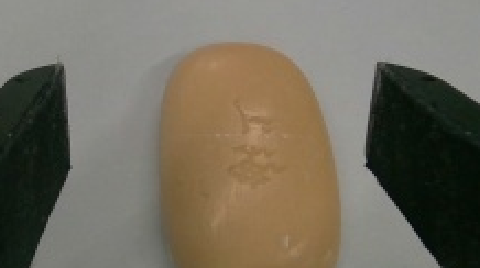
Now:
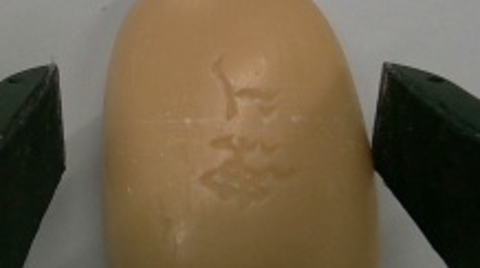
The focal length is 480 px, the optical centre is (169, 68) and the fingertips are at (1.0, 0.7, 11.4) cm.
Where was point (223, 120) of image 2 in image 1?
[240, 135]
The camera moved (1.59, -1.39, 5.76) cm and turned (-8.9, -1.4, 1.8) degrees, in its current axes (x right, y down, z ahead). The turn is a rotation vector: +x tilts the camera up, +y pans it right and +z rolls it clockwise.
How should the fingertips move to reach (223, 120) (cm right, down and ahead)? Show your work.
In image 1: (240, 135)
Lens distortion: small
With the camera's turn undone = (240, 135) rotated by (8.9, 1.4, -1.8) degrees = (252, 58)
Shift in y = 58 - 120 = -62 px
Pixels from centre = 58 - 68 = -10 px
Depth = (focal length · move down - pixels from centre · move ahead) / shift = (480 · (-1.39) - (-10) · 5.76) / (-62) = (-667.2 - (-57.6)) / (-62) = -609.6 / (-62) = 9.8 cm
Right of the camera = (x - centre x) · depth / focal length = (223 - 169) · 9.8 / 480 = 1.1 cm
Down from the camera = (y - centre y) · depth / focal length = (120 - 68) · 9.8 / 480 = 1.1 cm
From the fingertips = (right, down, depth) - fingertips = (1.1, 1.1, 9.8) - (1.0, 0.7, 11.4) = (0.1, 0.4, -1.6) cm
Is that point where the fingertips would close? yes
